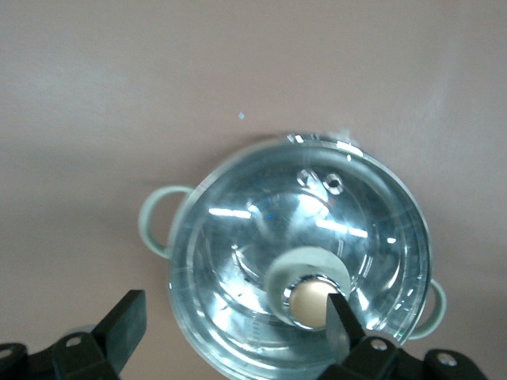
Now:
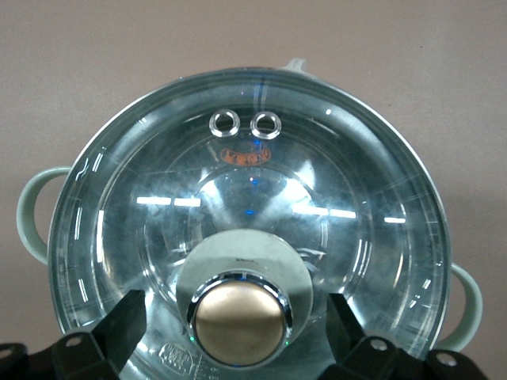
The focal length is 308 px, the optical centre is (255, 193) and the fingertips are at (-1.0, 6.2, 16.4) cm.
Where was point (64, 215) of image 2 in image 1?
[185, 224]
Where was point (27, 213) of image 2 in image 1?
[149, 217]
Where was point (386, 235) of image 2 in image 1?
[387, 251]
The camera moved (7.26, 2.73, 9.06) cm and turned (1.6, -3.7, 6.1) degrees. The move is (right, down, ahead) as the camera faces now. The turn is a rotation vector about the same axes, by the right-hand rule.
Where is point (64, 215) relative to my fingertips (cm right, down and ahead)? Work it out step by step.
Same point in image 1: (185, 224)
Lens distortion: small
With the camera's turn undone = (185, 224) rotated by (-1.6, 3.7, -6.1) degrees = (209, 238)
Shift in x = 209 − 64 = 145 px
Pixels from centre = 209 − 255 = -46 px
Depth = (focal length × move right − pixels from centre × move ahead) / shift = (308 × 7.26 − (-46) × 9.06) / 145 = (2236.08 − (-416.76)) / 145 = 2652.84 / 145 = 18.3 cm
Right of the camera ≈ -11.5 cm
Down from the camera ≈ 1.3 cm
Offset = (right, down, depth) − fingertips = (-11.5, 1.3, 18.3) − (-1.0, 6.2, 16.4) = (-10.5, -4.9, 1.9) cm
Would the fingertips close on that exact spot? no
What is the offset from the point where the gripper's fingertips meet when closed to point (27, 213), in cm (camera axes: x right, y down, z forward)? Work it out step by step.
Same point in image 1: (149, 217)
Lens distortion: small
With the camera's turn undone = (149, 217) rotated by (-1.6, 3.7, -6.1) degrees = (174, 235)
Shift in x = 174 − 27 = 147 px
Pixels from centre = 174 − 255 = -81 px
Depth = (focal length × move right − pixels from centre × move ahead) / shift = (308 × 7.26 − (-81) × 9.06) / 147 = (2236.08 − (-733.86)) / 147 = 2969.94 / 147 = 20.2 cm
Right of the camera ≈ -15.2 cm
Down from the camera ≈ 1.3 cm
Offset = (right, down, depth) − fingertips = (-15.2, 1.3, 20.2) − (-1.0, 6.2, 16.4) = (-14.2, -4.9, 3.8) cm
Would the fingertips close on that exact spot? no
